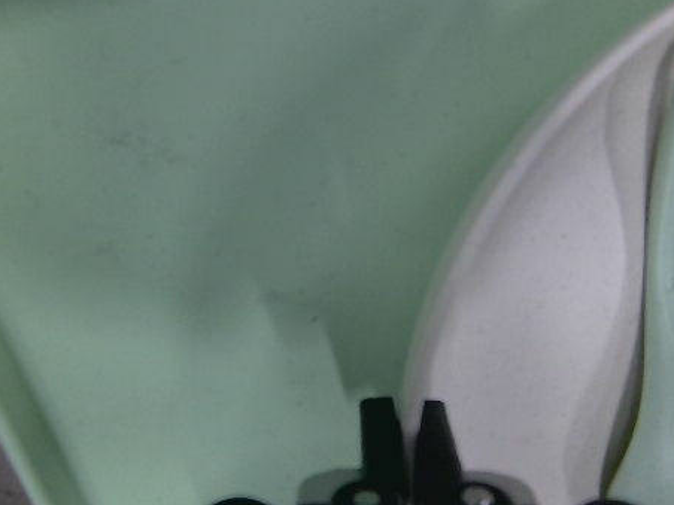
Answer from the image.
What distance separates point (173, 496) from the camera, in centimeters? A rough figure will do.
Approximately 16cm.
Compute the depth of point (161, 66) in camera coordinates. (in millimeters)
The depth is 129mm.
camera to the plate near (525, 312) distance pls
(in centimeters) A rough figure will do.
The depth is 17cm.
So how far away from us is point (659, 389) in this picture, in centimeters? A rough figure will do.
I'd say 18cm.
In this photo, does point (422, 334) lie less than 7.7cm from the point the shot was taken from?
no
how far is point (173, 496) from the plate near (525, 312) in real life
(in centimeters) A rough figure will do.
Estimated: 9cm.
